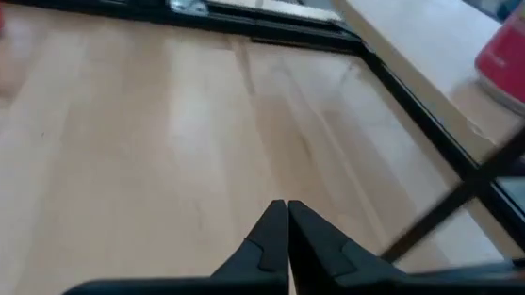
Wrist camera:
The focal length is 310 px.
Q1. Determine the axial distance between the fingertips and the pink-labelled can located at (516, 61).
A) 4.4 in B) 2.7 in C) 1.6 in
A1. B

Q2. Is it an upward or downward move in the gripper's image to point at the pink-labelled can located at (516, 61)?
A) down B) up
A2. B

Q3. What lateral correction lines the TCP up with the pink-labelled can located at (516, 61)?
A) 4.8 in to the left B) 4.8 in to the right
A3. B

